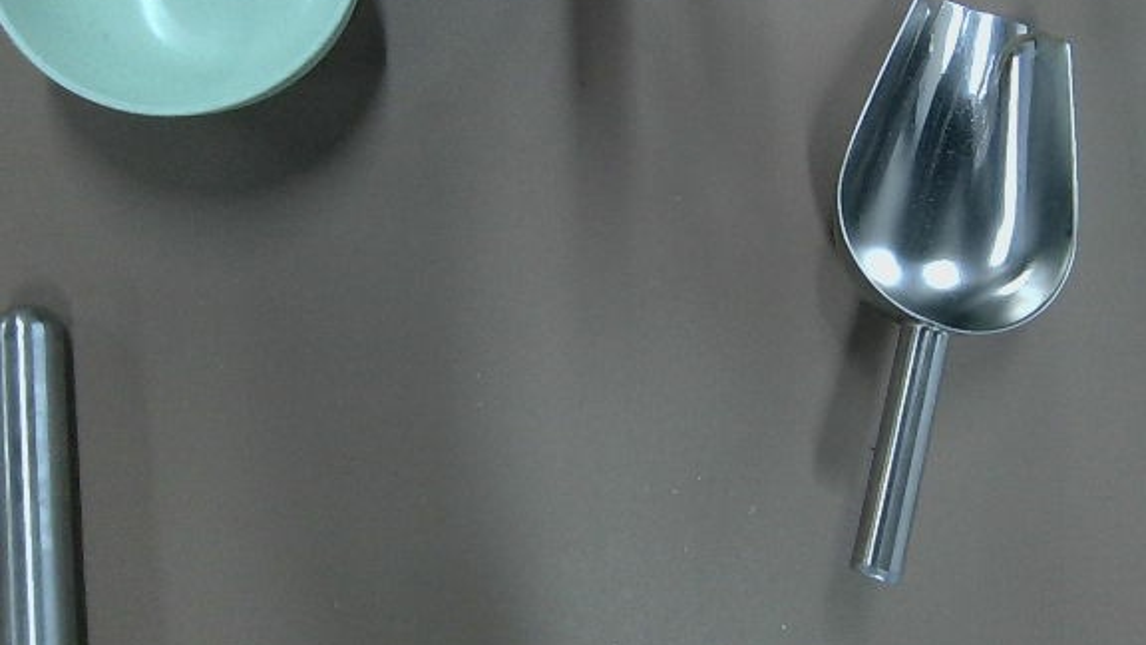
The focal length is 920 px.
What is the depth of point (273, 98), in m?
0.379
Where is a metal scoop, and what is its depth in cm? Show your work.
Location: (957, 176)
Edge pixels: (866, 288), (1059, 288)
Span in pixels = 1059 - 866 = 193 px
Physical span ≈ 7.4 cm
Distance from the camera = focal length × physical span / span in pixels = 920 × 7.4 / 193 = 35.3 cm
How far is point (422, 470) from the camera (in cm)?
37.3
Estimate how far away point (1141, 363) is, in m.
0.398
